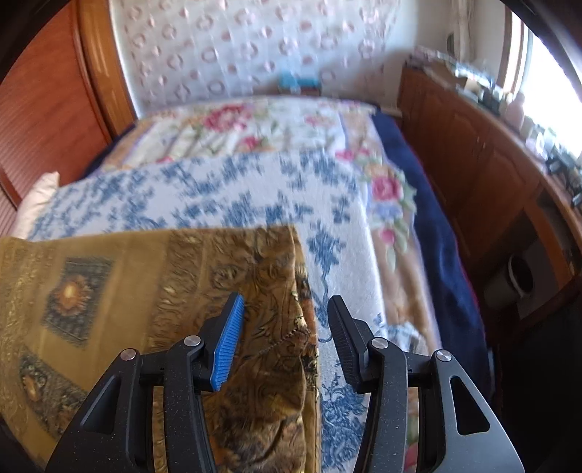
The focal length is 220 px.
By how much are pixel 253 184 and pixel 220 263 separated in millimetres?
102

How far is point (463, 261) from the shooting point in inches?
36.82

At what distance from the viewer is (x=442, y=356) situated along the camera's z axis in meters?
0.061

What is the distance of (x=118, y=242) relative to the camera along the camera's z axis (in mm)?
180

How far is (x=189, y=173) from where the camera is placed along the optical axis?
25.1cm

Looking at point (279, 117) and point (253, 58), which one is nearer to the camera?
point (279, 117)

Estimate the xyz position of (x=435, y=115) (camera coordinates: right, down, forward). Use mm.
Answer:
(978, -810, 1035)

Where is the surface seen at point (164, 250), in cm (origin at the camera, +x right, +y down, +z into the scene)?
(-10.6, 0.8, 17.8)

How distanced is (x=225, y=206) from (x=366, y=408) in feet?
0.682

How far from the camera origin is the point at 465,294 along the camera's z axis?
15.49 inches

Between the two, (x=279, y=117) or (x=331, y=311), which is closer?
(x=331, y=311)

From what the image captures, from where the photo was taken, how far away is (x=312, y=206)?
207mm

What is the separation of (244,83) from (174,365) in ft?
6.554

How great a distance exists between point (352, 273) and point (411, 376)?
0.347 feet

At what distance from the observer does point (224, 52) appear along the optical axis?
4.144 ft

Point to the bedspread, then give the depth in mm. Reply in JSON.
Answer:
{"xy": [226, 197], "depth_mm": 221}

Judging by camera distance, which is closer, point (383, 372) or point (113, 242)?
point (383, 372)

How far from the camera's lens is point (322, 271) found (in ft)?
0.551
